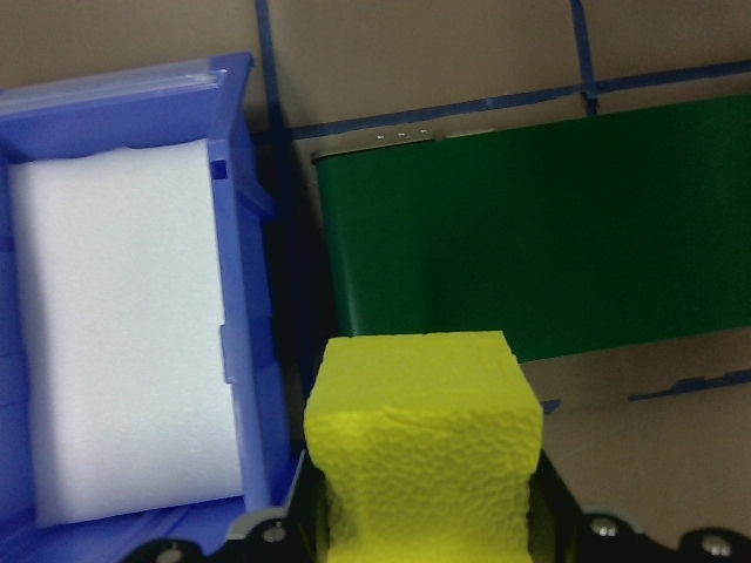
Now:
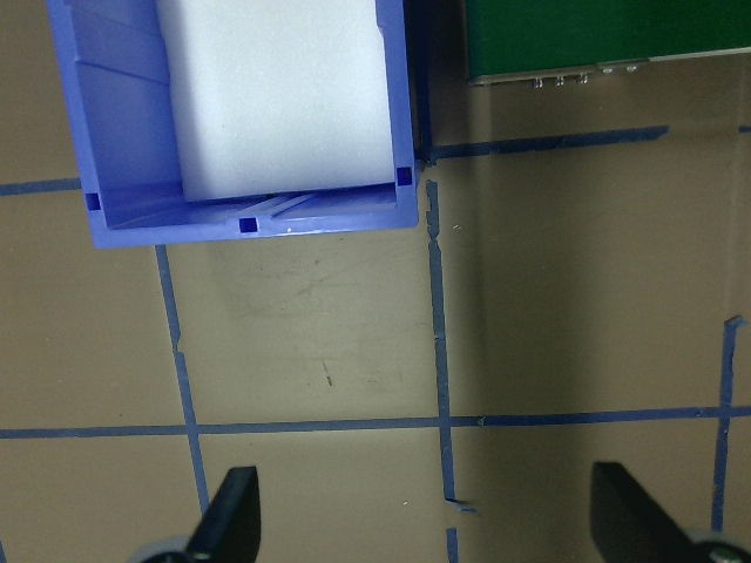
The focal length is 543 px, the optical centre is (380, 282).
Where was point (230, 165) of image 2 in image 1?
[90, 483]
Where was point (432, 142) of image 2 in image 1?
hidden
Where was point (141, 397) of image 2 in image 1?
out of view
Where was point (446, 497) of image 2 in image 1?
out of view
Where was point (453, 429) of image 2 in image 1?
out of view
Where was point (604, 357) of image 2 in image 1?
out of view
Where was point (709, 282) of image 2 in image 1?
out of view
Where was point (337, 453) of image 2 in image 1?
out of view
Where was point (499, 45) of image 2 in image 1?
hidden
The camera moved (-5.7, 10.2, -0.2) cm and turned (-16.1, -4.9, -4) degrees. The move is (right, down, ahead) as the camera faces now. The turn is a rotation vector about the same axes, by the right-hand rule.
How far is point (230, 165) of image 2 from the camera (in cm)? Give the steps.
In image 1: (90, 483)
Lens distortion: small
Corrected for the turn = (90, 483) rotated by (16.1, 4.9, 4) degrees = (154, 301)
Disparity in y = 301 - 165 = 136 px
Pixels from centre = 301 - 282 = 19 px
Depth = (focal length * move down - pixels from centre * move ahead) / disparity = (543 * 10.2 - 19 * (-0.2)) / 136 = (5538.6 - (-3.8)) / 136 = 5542.4 / 136 = 40.8 cm
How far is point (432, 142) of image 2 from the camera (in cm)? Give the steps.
In image 1: hidden, so can't triangulate
Depth by eye ~ 40.1 cm
